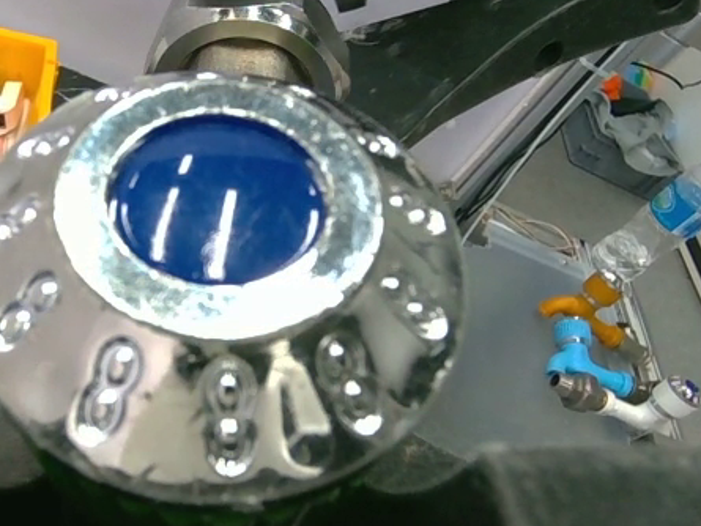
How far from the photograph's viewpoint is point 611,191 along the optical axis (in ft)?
9.736

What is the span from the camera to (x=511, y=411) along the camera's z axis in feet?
2.358

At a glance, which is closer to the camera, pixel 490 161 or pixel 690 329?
pixel 490 161

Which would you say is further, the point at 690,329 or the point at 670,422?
the point at 690,329

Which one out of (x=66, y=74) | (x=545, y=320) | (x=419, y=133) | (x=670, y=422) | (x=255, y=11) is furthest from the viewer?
(x=545, y=320)

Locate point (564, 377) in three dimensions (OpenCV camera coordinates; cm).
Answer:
(21.4, 11.7, 75.9)

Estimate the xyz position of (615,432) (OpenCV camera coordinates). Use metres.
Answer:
(0.268, 0.176, 0.778)

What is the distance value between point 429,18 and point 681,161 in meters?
3.270

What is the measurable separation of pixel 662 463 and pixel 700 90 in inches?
138.23

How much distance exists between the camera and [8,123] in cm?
57.2

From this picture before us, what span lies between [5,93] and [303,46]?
56.3 cm

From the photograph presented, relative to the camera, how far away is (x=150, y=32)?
0.713 m

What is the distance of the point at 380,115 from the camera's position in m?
0.172

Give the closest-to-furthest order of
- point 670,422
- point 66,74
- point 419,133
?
point 419,133 → point 66,74 → point 670,422

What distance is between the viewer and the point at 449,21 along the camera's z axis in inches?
7.50

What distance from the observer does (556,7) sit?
18.4cm

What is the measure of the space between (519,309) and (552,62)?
661 mm

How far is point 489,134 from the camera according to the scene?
2.652 ft

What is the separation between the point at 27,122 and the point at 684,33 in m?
0.613

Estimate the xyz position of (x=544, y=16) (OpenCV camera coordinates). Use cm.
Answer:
(4.8, -6.2, 18.2)

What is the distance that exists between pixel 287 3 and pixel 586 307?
767 millimetres

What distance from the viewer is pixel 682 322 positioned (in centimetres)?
262.4

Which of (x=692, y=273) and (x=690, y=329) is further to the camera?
(x=692, y=273)
